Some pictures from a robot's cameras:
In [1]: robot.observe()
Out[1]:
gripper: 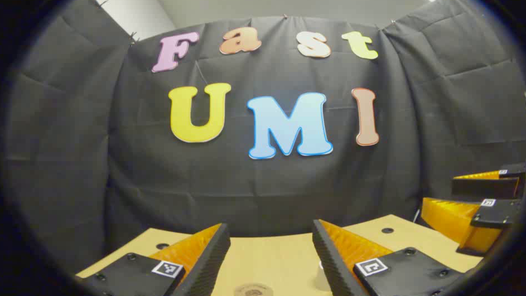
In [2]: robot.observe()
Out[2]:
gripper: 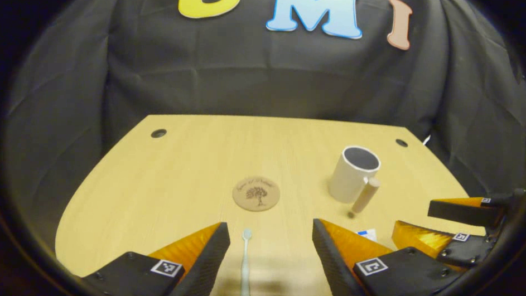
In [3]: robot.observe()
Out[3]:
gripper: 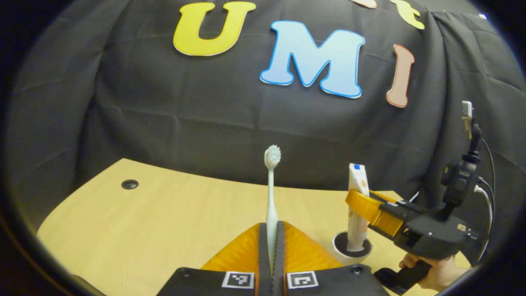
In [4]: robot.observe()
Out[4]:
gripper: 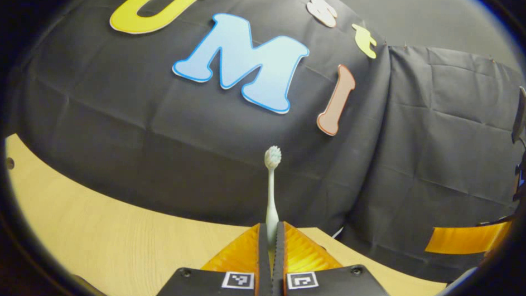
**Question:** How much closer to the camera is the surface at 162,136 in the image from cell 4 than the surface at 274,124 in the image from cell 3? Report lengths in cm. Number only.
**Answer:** 24

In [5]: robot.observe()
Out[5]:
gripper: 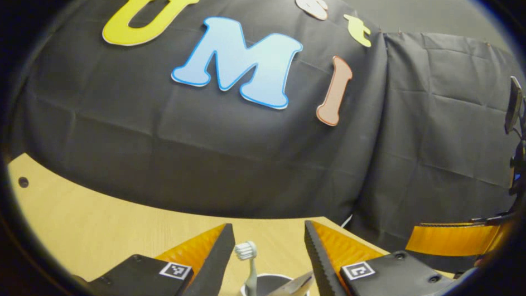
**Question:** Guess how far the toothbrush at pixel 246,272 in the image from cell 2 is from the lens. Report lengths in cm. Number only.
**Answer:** 20

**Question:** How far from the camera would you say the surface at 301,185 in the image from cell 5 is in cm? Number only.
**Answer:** 78

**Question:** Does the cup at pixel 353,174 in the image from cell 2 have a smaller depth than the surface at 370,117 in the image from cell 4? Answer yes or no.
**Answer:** yes

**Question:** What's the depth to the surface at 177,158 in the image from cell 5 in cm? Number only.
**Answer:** 55

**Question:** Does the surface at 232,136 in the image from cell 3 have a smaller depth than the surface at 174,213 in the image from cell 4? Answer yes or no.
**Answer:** no

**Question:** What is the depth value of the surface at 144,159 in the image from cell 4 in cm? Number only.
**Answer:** 47

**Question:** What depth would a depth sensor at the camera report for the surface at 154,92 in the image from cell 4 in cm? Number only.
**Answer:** 45

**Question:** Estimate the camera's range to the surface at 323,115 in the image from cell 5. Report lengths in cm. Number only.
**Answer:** 78

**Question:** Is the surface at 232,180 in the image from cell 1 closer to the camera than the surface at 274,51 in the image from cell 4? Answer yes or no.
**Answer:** no

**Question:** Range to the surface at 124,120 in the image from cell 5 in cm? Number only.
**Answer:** 45

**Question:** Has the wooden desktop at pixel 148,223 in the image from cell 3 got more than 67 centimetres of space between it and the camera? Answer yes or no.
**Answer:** no

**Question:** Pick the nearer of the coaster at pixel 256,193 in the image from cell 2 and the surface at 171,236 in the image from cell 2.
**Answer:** surface at 171,236 in the image from cell 2

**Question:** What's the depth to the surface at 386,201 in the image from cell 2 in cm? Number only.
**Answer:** 32

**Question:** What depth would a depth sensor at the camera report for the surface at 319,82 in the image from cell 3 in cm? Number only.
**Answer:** 67

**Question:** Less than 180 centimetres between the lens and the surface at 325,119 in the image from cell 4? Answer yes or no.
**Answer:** yes

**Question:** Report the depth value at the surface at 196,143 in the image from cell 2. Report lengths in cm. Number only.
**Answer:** 49

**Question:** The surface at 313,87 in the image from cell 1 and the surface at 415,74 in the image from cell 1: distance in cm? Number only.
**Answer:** 65

